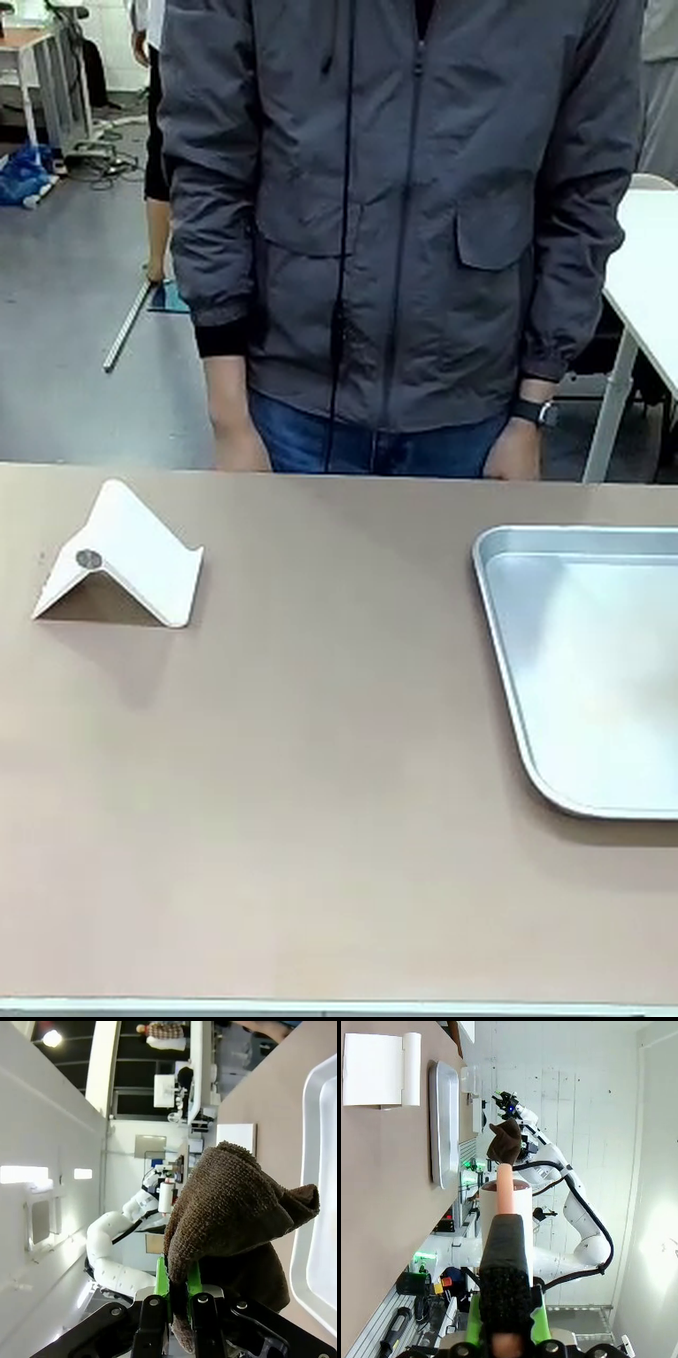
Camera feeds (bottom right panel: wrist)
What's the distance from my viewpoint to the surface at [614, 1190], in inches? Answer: 159.4
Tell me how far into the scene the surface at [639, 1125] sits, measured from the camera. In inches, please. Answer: 151.3
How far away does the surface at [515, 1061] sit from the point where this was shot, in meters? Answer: 3.873
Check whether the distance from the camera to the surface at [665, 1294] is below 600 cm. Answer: Yes
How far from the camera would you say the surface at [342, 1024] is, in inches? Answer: 13.7
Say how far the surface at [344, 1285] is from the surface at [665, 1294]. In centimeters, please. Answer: 325.4
